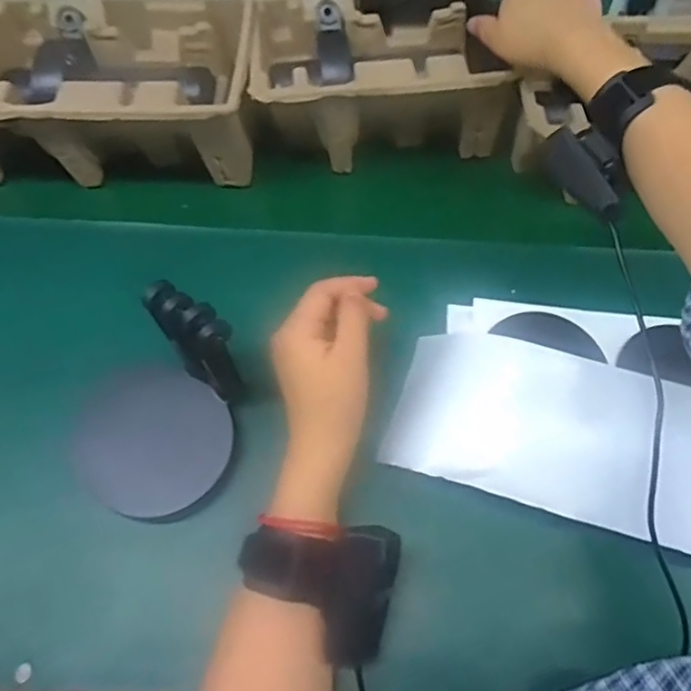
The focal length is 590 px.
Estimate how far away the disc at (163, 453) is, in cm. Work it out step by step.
Edges: (71, 444), (234, 444)
Actual size ~ 11.8 cm
Apparent size = 234 - 71 = 163 px
Distance = focal length * actual size / apparent size = 590 * 11.8 / 163 = 42.7 cm
